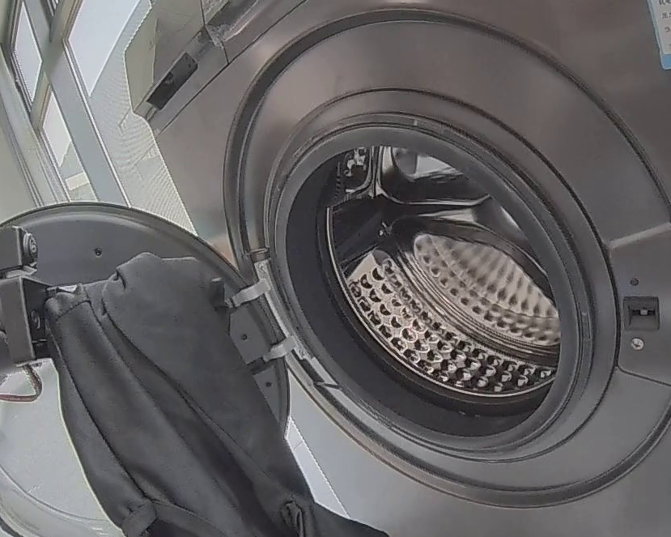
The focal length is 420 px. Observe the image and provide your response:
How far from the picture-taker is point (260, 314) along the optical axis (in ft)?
1.581

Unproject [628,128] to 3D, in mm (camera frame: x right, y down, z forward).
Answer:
(142, -76, 178)

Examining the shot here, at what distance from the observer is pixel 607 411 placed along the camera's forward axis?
249 mm

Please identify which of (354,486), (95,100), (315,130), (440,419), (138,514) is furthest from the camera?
(95,100)

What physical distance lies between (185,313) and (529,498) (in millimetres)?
345

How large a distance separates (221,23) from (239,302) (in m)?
0.278

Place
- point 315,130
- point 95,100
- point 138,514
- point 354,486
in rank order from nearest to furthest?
point 138,514
point 315,130
point 354,486
point 95,100

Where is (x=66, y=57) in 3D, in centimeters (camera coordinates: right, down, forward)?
(-163.7, -131.2, 229.2)

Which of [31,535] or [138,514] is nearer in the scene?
[138,514]

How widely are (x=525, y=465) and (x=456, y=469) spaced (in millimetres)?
93

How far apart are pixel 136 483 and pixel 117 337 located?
9.1 cm

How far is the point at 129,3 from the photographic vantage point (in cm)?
168.9

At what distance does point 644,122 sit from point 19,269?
0.363m

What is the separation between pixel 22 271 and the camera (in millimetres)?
243

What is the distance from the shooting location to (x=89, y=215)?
42.0cm

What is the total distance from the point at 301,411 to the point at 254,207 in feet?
0.971

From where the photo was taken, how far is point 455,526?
44.0cm

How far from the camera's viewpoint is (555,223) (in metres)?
0.230

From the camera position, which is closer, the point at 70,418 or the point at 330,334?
the point at 70,418

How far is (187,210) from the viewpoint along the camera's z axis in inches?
20.90

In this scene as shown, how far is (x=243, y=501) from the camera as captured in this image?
260 mm

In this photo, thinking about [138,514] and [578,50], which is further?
[138,514]

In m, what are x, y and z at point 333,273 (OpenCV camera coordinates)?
(-0.003, 0.005, 0.495)
